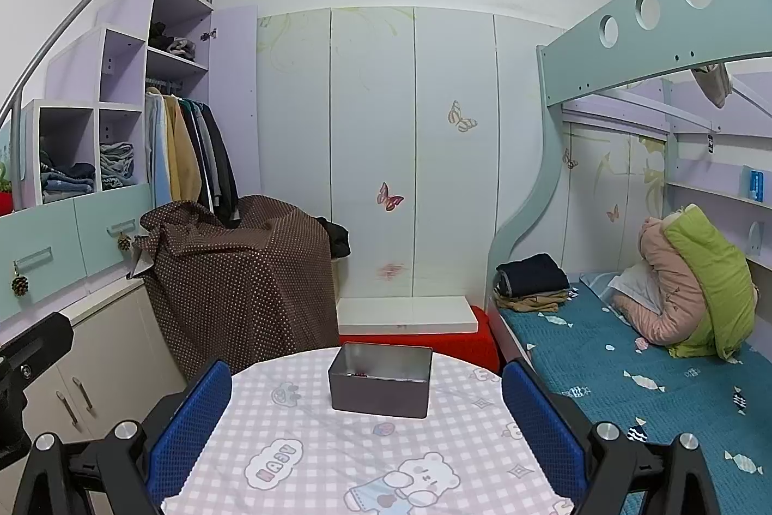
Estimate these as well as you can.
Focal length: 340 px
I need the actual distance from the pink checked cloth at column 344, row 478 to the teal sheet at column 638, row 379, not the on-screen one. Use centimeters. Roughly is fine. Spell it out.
One hundred two centimetres
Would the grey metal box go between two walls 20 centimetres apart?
Yep
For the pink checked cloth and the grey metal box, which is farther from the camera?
The grey metal box
